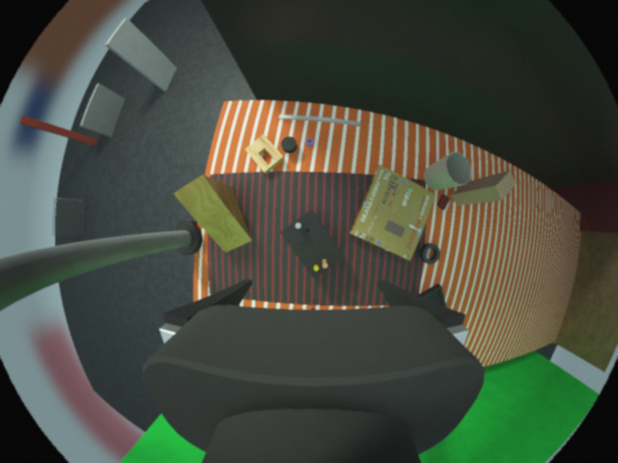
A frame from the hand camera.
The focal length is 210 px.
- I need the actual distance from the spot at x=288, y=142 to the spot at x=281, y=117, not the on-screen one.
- 85 mm
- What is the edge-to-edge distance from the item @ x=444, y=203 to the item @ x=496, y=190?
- 14 mm
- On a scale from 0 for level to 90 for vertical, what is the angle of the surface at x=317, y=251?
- 0°
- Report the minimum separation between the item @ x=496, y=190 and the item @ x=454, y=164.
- 30 mm
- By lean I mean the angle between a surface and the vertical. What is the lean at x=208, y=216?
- 47°
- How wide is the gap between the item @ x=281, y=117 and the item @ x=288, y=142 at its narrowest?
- 58 mm
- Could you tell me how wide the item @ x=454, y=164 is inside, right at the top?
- 70 mm
